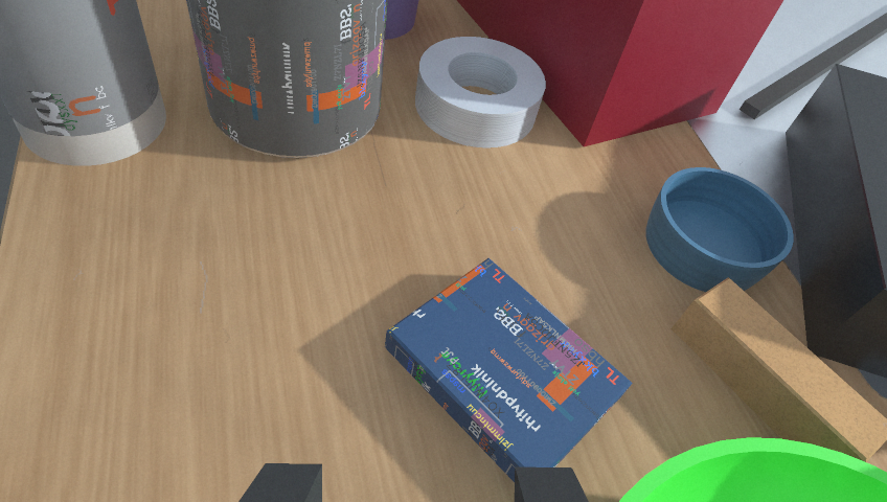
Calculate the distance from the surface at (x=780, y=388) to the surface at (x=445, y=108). about 16.5 cm
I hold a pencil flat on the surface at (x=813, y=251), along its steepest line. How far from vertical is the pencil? about 0 deg
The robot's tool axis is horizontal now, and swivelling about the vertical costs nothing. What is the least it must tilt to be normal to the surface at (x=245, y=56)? about 0 deg
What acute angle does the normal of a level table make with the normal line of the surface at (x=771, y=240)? about 85 deg
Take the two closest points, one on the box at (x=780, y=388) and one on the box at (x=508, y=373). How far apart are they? about 3.7 cm
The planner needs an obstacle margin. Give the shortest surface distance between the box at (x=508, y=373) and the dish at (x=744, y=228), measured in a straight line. about 5.9 cm
